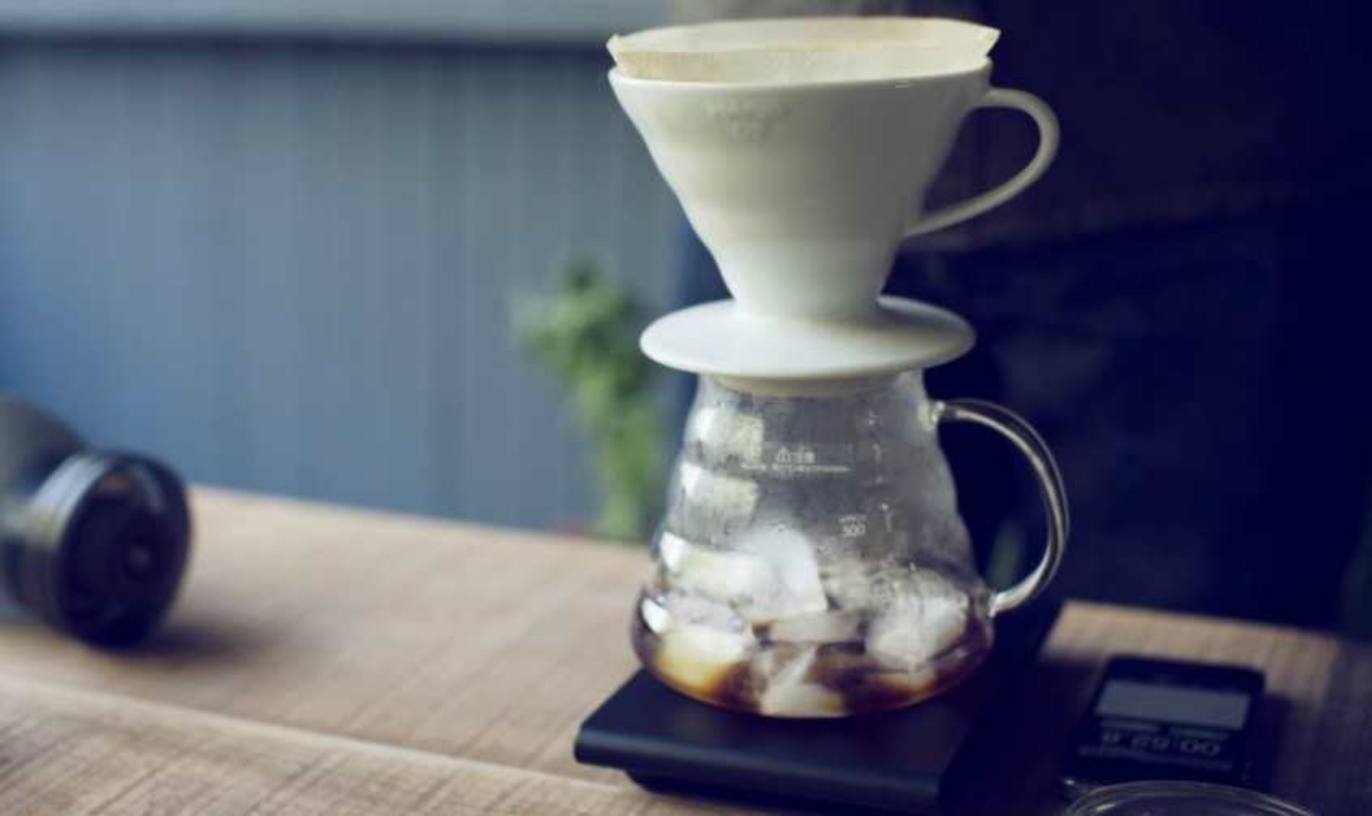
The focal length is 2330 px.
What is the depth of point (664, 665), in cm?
75.9
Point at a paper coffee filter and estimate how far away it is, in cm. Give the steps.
Location: (803, 49)
Edge pixels: (612, 55), (994, 42)
Apparent span = sqrt((994 - 612)^2 + (55 - 42)^2) = 382 px
Physical span: about 11.6 cm
Distance from the camera = focal length * physical span / apparent span = 2330 * 11.6 / 382 = 70.8 cm
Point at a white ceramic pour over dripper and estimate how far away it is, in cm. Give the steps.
Location: (814, 190)
Edge pixels: (766, 388), (853, 21)
Apparent span = sqrt((853 - 766)^2 + (388 - 21)^2) = 377 px
Physical span: about 11.5 cm
Distance from the camera = focal length * physical span / apparent span = 2330 * 11.5 / 377 = 71.1 cm
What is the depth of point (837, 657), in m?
0.731
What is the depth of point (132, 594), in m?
0.871
